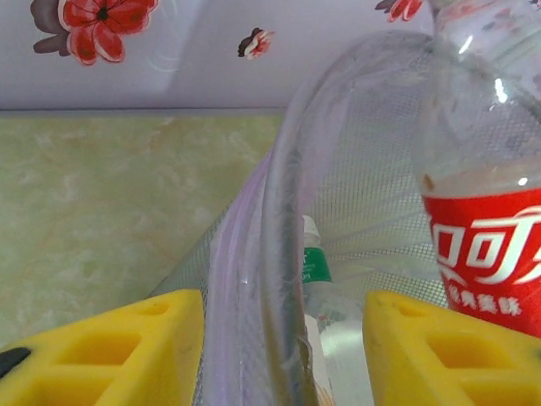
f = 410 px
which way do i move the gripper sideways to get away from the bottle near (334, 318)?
Left
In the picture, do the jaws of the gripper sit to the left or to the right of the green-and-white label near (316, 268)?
Left
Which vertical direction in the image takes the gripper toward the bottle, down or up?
Down
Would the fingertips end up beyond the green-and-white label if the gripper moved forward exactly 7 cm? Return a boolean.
False
